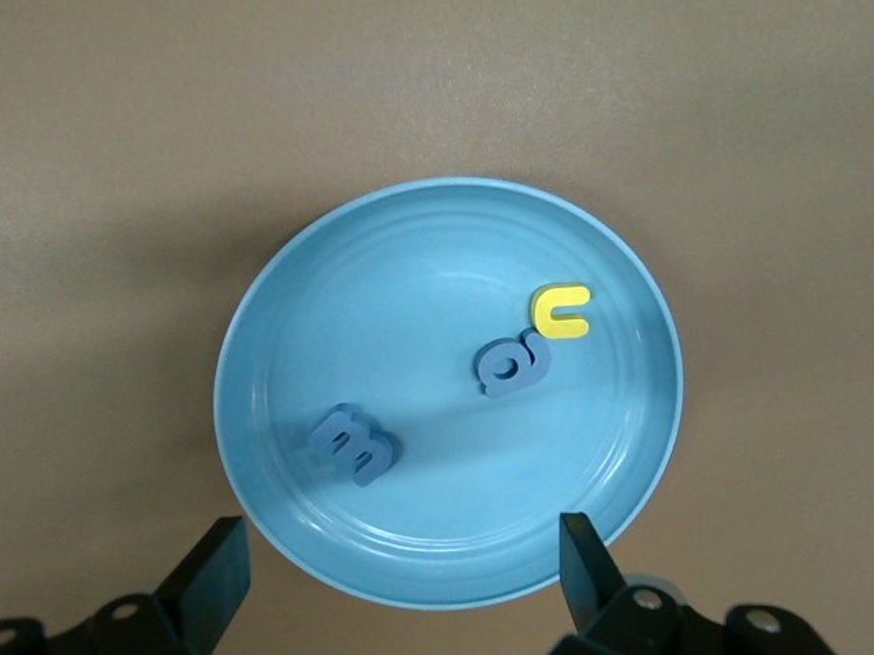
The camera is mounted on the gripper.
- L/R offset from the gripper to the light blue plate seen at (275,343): Left by 0.057 meters
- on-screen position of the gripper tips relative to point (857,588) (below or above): Above
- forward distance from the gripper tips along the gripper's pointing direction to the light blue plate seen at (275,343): 0.061 meters
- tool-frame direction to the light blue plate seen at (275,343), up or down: Up
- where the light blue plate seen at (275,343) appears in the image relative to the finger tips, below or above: Above
